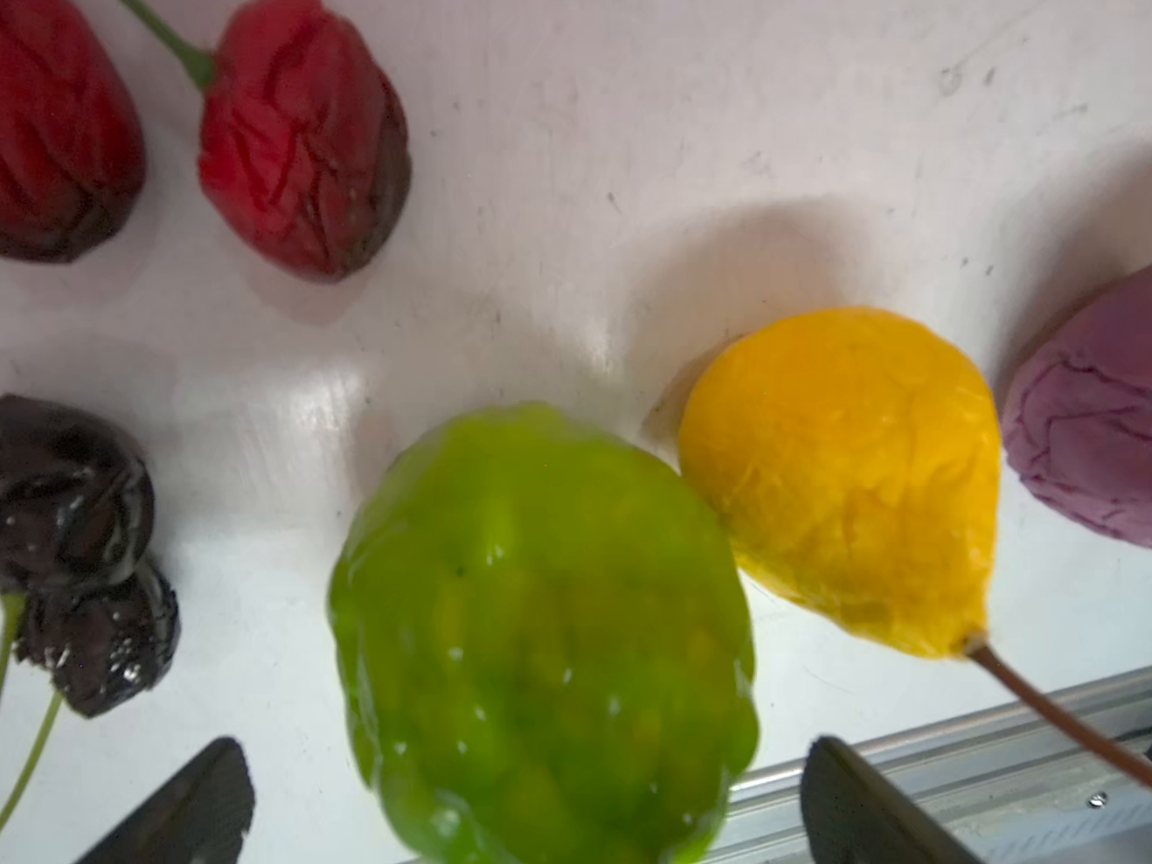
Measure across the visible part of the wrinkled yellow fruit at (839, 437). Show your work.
Physical span: about 5.1 cm
Endpoints: (826, 616), (850, 308)
Span in pixels = sqrt((850 - 826)^2 + (616 - 308)^2) = 309 px
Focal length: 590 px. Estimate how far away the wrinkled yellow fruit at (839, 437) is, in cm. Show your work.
Depth = focal length * physical span / span in pixels = 590 * 5.1 / 309 = 9.7 cm
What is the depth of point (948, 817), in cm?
26.2
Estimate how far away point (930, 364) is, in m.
0.10
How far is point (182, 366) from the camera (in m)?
0.10
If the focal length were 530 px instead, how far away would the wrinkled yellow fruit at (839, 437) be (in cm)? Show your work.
Depth = focal length * physical span / span in pixels = 530 * 5.1 / 309 = 8.7 cm
